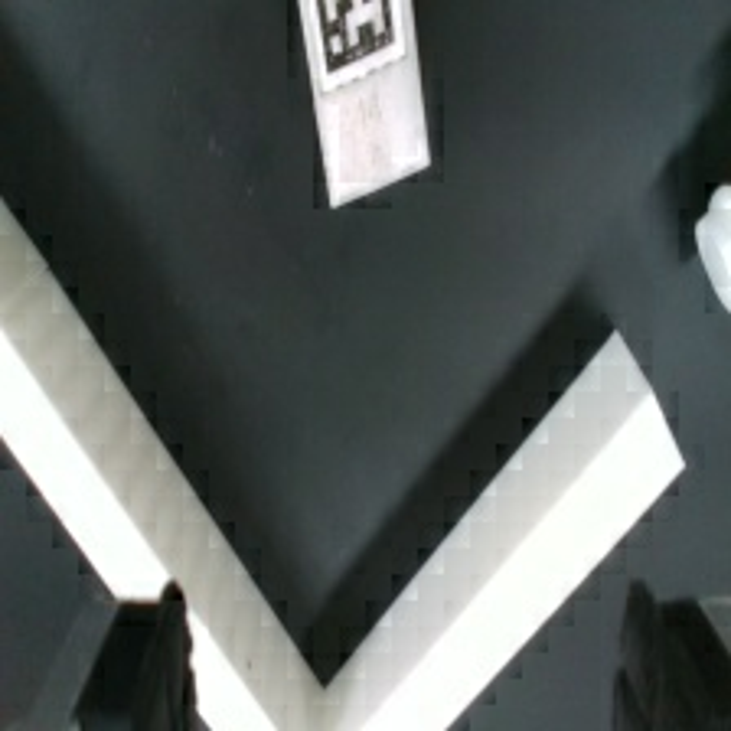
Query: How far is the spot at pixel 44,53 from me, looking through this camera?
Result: roughly 6.9 in
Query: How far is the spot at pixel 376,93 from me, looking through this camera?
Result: roughly 5.7 in
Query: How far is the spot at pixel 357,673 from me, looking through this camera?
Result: roughly 8.3 in
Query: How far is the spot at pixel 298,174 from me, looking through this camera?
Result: roughly 7.1 in
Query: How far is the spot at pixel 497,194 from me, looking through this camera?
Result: roughly 7.1 in
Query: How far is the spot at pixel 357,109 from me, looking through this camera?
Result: roughly 5.7 in
